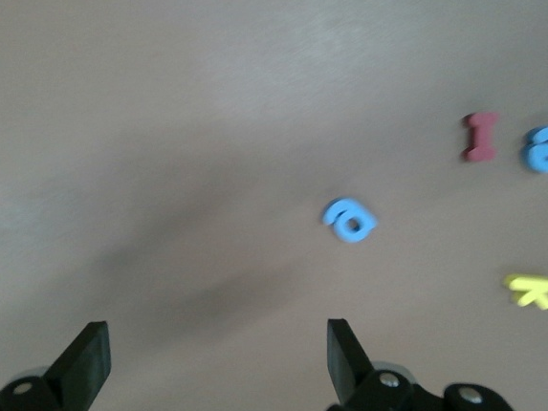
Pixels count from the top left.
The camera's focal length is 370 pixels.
Exchanging the yellow letter located at (529, 290) with the blue letter located at (349, 220), does the yellow letter located at (529, 290) travel toward the image's right or left side?
Left
Turned upside down, would this picture show the red letter located at (481, 136) on the gripper's left?
Yes
With left and right reversed by mistake, which of the blue letter located at (349, 220) or the yellow letter located at (529, 290) would be picked as 'the one on the left'?
The yellow letter
Measuring x from the photo's centre, increasing to the left, is the red letter located at (481, 136)'s horizontal error positive or negative?
Negative
Suppose the image is a map with north at the top. Is the yellow letter located at (529, 290) north of the blue letter located at (349, 220)?
No
